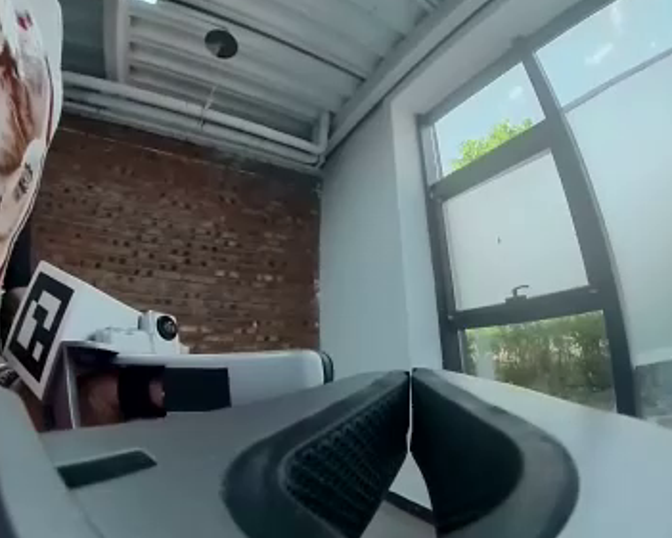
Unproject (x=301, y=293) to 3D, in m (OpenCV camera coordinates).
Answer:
(-0.284, 0.205, 2.444)

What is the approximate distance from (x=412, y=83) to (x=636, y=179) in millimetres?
1474

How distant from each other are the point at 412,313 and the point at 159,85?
2.496 m

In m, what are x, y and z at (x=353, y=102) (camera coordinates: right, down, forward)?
(0.088, -1.330, 2.094)

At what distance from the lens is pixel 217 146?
223.9 centimetres

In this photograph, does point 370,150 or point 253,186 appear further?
point 253,186

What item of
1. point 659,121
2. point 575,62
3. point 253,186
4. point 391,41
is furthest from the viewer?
point 253,186

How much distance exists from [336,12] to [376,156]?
3.317 feet

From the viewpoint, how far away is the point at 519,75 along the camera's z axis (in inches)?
47.82

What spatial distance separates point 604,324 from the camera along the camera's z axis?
86.8 cm

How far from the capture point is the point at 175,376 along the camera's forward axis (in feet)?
0.454

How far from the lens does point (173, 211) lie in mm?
2075

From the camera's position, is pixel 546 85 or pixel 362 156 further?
pixel 362 156

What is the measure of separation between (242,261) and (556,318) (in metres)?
2.101

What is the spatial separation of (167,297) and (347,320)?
1247 millimetres

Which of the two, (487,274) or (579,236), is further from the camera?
(487,274)

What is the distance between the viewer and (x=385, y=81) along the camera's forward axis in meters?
1.742

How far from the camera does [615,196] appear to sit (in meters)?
0.810

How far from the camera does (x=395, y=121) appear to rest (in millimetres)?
1804

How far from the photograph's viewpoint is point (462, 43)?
4.109 ft

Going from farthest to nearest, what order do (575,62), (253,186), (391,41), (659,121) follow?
(253,186)
(391,41)
(575,62)
(659,121)

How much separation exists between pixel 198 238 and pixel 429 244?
165.4 cm

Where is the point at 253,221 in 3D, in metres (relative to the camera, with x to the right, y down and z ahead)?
(-0.673, -0.374, 2.362)
